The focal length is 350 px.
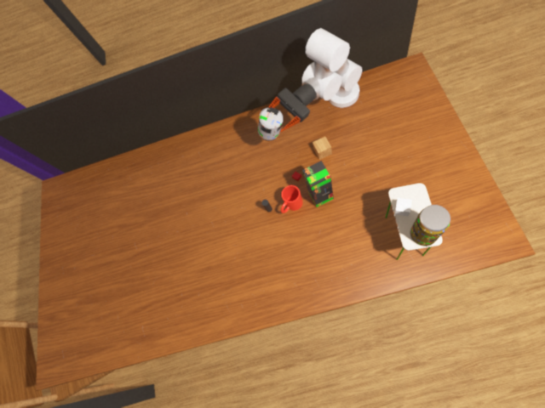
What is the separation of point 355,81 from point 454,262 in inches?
30.42

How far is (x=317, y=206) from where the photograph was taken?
135.4 centimetres

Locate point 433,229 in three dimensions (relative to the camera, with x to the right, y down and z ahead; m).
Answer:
(0.401, 0.063, 0.877)

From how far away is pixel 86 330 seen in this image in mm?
1378

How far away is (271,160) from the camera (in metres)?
1.48

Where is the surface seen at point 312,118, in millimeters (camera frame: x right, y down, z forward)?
(174, -368, 1510)

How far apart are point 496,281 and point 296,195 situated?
1.33 metres

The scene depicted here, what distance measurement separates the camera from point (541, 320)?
1818 mm

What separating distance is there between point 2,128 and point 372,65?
1.70 m

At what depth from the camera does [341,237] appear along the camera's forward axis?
1.30 m

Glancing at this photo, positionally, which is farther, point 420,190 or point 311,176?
point 311,176

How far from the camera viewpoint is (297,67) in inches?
63.28

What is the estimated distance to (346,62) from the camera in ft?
4.25

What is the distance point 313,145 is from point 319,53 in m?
0.36

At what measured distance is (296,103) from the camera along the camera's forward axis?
1271 mm

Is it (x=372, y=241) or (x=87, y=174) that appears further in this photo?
(x=87, y=174)

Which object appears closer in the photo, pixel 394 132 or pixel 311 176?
pixel 311 176

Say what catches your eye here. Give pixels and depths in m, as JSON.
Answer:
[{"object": "cube", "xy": [403, 206], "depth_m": 1.028}, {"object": "block", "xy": [322, 148], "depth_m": 1.387}, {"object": "jar", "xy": [270, 123], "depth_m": 1.198}]
